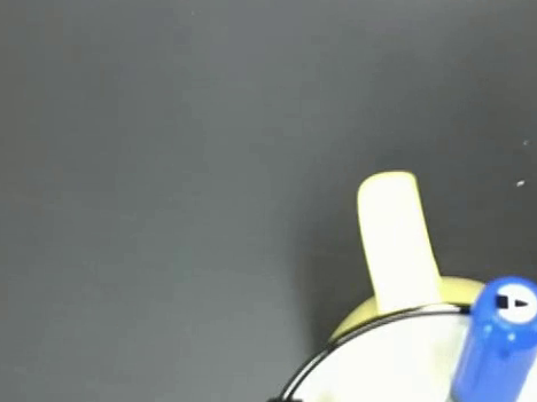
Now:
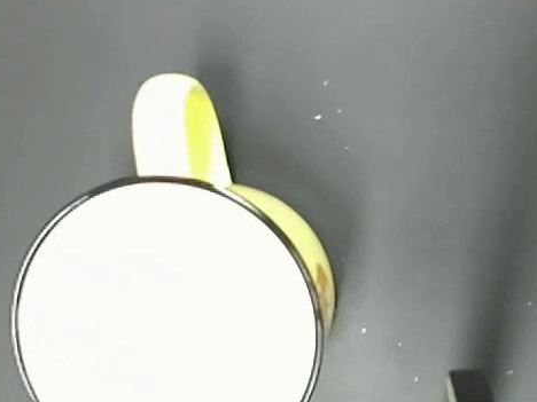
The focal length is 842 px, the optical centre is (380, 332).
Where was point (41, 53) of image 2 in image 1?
[198, 165]
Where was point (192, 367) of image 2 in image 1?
out of view
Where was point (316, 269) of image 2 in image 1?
out of view
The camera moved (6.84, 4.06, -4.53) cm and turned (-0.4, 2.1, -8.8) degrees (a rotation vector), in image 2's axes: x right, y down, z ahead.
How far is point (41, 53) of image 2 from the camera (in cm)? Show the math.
Same point in image 1: (198, 165)
Lens distortion: small
With the camera's turn undone = (198, 165) rotated by (0.4, -2.1, 8.8) degrees = (194, 129)
Disparity in x = 194 - 41 = 153 px
Pixels from centre = 194 - 380 = -186 px
Depth = (focal length · move right - pixels from centre · move ahead) / disparity = (842 · 6.84 - (-186) · (-4.53)) / 153 = (5759.28 - 842.58) / 153 = 4916.7 / 153 = 32.1 cm
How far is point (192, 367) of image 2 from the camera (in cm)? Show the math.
Same point in image 1: out of view, so can't triangulate
Estimated depth ≈ 25.8 cm
